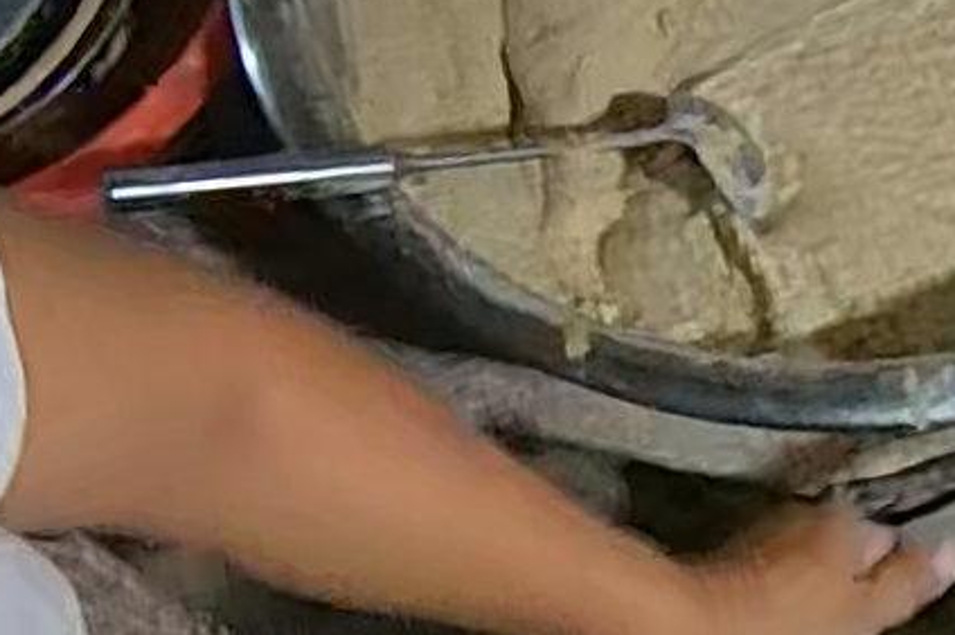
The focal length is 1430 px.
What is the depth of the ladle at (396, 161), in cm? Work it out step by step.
Endpoints: (104, 178), (776, 195)
Physical size ≈ 32.9 cm
Size in pixels = √((776 − 104)² + (195 − 178)²) = 672 px
Depth = focal length × physical size / size in pixels = 1430 × 32.9 / 672 = 70.0 cm
